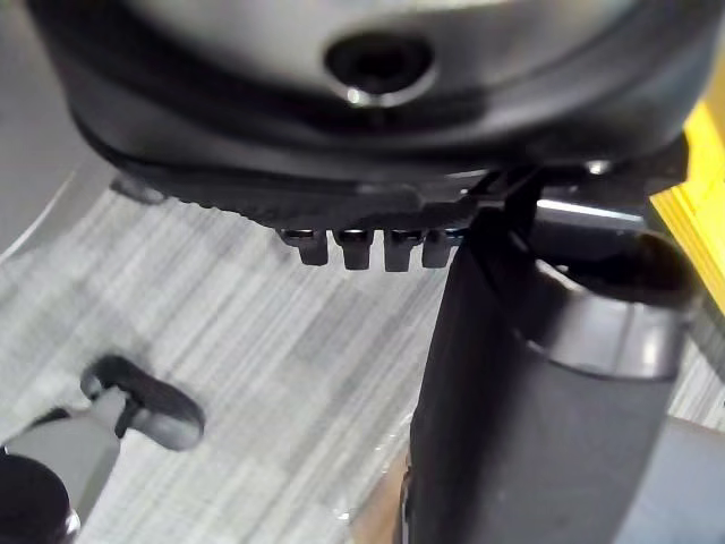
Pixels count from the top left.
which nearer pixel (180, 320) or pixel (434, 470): pixel (434, 470)
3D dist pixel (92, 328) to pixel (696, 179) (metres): 1.047
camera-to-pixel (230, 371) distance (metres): 0.598
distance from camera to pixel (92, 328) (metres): 0.531
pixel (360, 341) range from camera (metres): 0.664
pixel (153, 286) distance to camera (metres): 0.545
